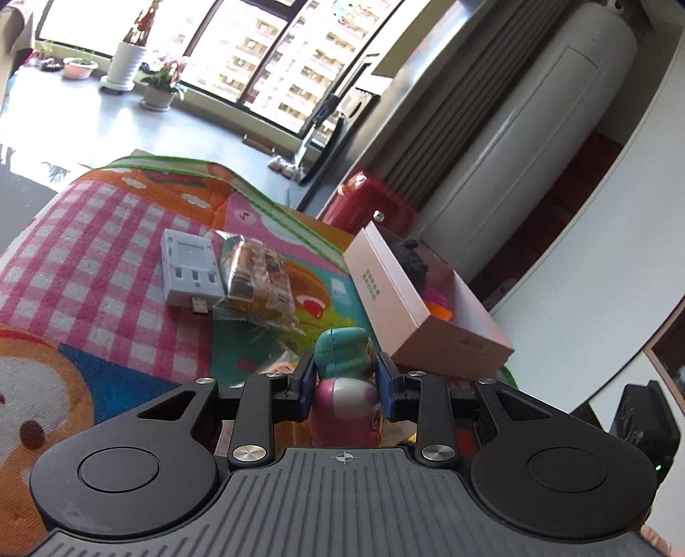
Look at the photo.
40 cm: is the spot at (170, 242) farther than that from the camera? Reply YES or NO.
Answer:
NO
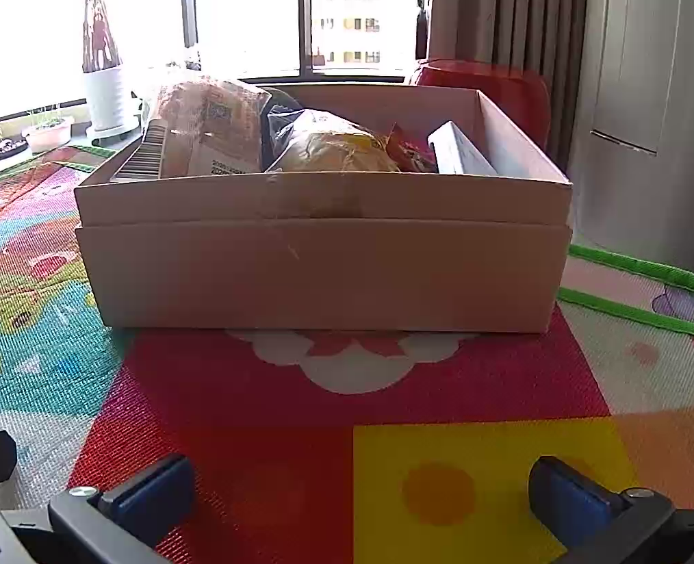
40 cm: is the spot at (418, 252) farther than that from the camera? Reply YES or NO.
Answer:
NO
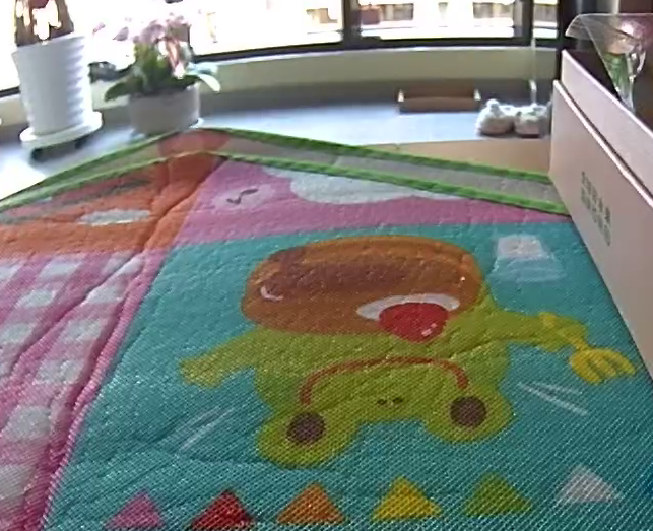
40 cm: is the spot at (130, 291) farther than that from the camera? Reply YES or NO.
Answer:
NO
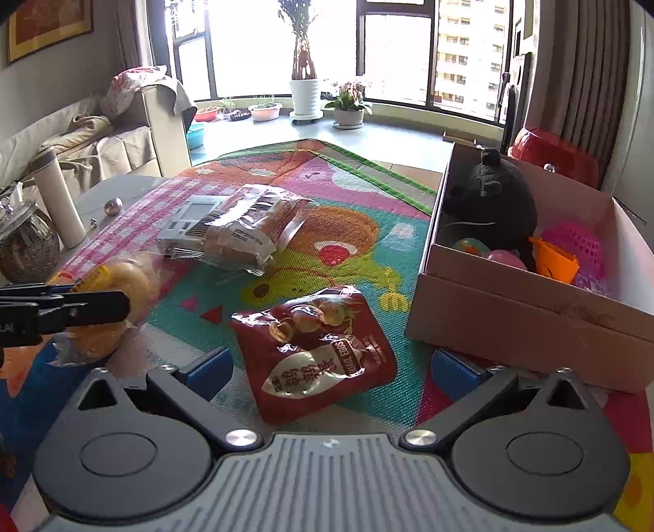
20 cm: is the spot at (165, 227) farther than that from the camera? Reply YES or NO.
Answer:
YES
